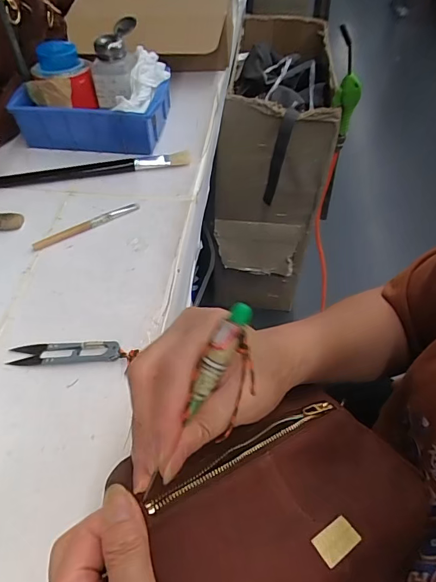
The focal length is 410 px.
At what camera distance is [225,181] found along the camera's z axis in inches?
37.77

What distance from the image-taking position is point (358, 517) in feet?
0.772

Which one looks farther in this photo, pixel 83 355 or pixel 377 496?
pixel 83 355

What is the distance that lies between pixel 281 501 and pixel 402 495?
81 mm

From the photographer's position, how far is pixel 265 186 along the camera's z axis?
96.2cm

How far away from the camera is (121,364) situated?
14.62 inches

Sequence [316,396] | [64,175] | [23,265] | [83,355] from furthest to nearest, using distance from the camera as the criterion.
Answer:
[64,175] > [23,265] > [83,355] > [316,396]

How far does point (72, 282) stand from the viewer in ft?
1.430

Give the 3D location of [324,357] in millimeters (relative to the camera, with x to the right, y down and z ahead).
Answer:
(80, 50, 307)

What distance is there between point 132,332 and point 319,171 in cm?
68.7

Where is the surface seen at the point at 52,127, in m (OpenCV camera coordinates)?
(-0.225, -0.222, 0.557)

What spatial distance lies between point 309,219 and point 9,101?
69.8 cm

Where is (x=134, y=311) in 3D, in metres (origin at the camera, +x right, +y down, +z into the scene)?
(-0.082, 0.020, 0.405)

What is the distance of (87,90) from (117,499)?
21.23 inches

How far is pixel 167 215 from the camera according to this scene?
1.608ft

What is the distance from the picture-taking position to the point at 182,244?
468 millimetres

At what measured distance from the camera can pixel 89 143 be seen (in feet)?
1.909

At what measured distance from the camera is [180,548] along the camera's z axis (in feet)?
0.671

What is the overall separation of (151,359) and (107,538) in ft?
0.282

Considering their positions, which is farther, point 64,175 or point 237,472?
point 64,175

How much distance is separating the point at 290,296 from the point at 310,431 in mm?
1133

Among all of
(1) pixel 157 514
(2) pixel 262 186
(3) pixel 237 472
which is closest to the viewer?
(1) pixel 157 514

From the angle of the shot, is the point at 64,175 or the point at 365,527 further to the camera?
the point at 64,175
